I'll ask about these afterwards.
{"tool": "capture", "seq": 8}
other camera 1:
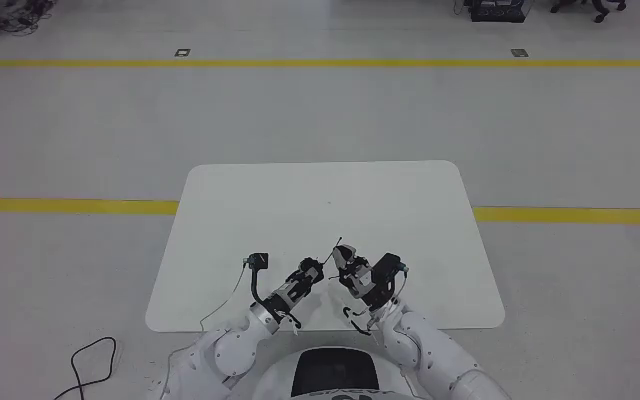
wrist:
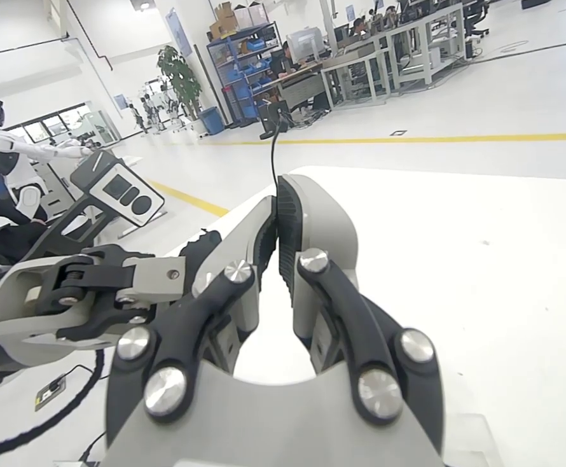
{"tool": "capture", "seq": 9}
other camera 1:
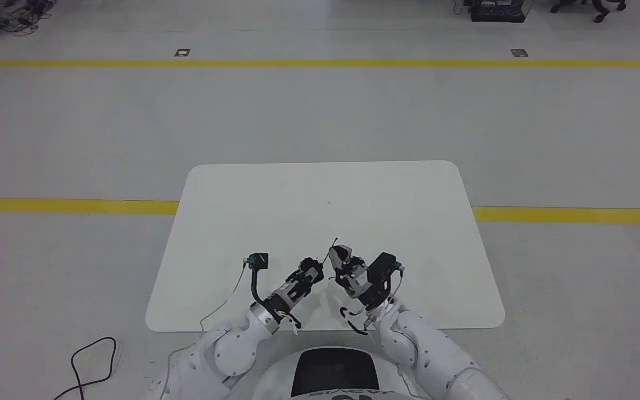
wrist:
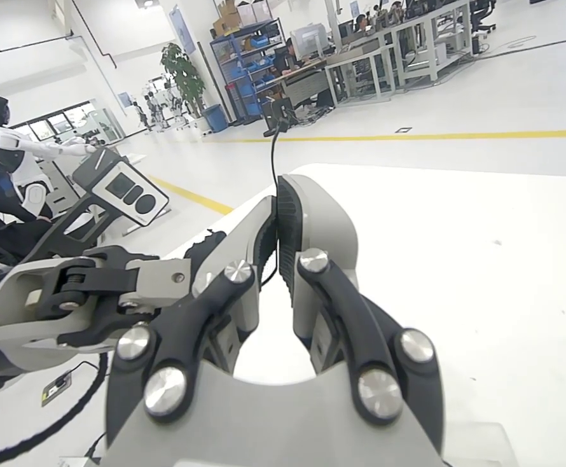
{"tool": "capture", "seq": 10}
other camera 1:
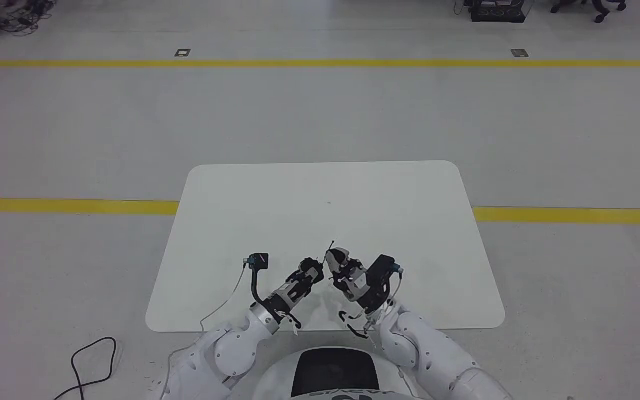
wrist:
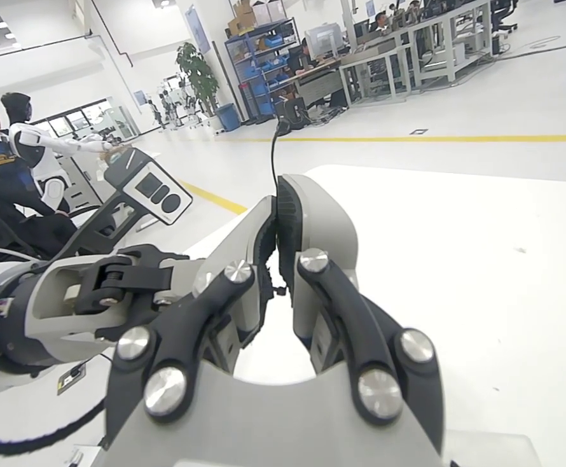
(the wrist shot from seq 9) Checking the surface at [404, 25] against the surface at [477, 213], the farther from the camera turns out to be the surface at [404, 25].
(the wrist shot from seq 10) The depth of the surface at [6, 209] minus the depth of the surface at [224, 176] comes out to -158.0 centimeters.
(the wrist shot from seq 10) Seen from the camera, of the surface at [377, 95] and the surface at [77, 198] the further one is the surface at [377, 95].
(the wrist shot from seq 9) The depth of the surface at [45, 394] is 140.0 centimeters.
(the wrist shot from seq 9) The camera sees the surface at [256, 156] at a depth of 334.1 centimeters.
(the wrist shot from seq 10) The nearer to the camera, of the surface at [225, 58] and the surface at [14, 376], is the surface at [14, 376].
